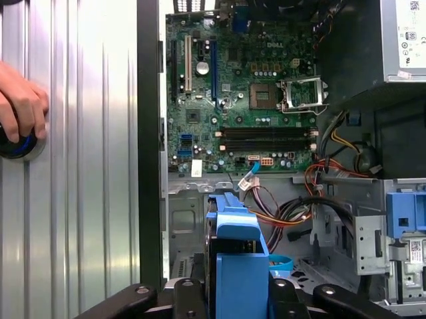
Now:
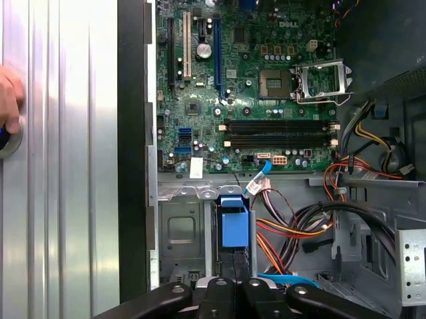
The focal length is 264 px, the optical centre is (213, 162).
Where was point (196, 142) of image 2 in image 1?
[195, 146]
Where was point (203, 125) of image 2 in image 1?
[202, 132]
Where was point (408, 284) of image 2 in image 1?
[362, 258]
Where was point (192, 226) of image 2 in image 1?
[192, 218]
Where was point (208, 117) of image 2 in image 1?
[206, 125]
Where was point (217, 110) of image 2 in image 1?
[214, 119]
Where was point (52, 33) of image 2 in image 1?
[71, 52]
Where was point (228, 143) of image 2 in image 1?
[223, 147]
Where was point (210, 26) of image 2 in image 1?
[207, 47]
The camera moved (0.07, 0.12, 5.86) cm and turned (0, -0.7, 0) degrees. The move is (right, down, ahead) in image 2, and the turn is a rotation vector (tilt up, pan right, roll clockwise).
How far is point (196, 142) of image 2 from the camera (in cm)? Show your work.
In image 1: (195, 146)
Lens distortion: small
With the camera's turn undone = (195, 146) rotated by (0, 0.7, 0) degrees = (198, 146)
Parallax in y = 146 - 142 = 4 px, too small to triangulate
Depth ≈ 33.2 cm
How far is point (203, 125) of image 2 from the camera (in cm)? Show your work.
In image 1: (202, 132)
Lens distortion: small
With the camera's turn undone = (202, 132) rotated by (0, 0.7, 0) degrees = (205, 132)
Parallax in y = 132 - 125 = 7 px, too small to triangulate
Depth ≈ 34.4 cm
